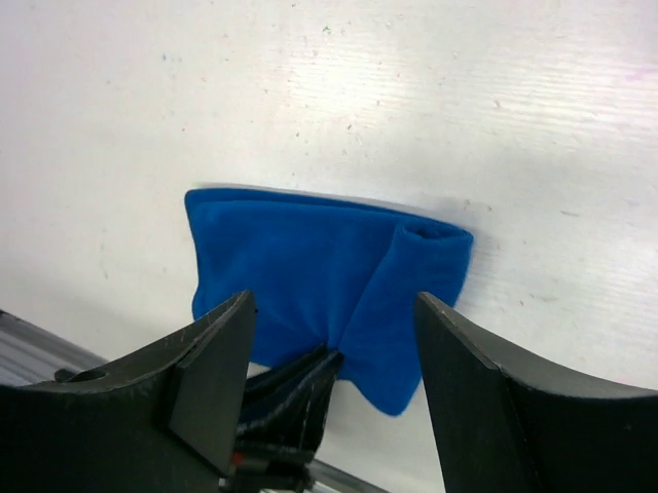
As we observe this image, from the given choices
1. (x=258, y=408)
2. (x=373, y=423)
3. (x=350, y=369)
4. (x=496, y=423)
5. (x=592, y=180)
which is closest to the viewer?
(x=496, y=423)

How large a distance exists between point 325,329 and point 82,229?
31.1cm

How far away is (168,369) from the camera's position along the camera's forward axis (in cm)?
7.7

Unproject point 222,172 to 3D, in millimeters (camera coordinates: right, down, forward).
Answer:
(-99, -70, 347)

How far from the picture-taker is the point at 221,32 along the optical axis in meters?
0.31

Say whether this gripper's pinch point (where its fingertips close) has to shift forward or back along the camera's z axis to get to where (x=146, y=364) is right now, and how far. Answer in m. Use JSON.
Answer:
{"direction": "back", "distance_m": 0.069}

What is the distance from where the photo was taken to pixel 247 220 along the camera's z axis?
0.32 m

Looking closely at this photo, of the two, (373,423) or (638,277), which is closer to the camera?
(638,277)

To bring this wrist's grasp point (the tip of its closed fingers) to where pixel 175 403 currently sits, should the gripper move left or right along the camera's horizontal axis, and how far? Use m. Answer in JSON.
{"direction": "left", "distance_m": 0.029}

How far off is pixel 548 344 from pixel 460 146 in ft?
0.48

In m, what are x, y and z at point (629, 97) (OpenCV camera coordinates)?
(0.162, -0.086, 0.221)

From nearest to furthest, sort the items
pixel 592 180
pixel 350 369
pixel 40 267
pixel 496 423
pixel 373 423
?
pixel 496 423 < pixel 592 180 < pixel 350 369 < pixel 373 423 < pixel 40 267

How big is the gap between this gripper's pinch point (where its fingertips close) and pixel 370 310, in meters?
0.15

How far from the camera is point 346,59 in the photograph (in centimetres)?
28.0

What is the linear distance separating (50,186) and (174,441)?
1.595ft

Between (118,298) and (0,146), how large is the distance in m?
0.23

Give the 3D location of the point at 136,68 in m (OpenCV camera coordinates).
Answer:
(-0.180, -0.165, 0.357)

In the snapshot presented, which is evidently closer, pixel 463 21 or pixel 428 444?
pixel 463 21

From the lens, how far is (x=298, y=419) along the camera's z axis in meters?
0.28

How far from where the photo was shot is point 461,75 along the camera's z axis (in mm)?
253

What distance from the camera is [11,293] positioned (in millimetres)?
542

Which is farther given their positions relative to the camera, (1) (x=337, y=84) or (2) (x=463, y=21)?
(1) (x=337, y=84)

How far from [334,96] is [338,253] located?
4.47 inches

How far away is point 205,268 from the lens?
0.36m

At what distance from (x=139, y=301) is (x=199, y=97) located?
0.757 feet

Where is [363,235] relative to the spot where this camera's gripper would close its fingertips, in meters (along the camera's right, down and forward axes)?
(0.020, -0.030, 0.139)

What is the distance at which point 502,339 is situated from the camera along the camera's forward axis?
0.320 feet
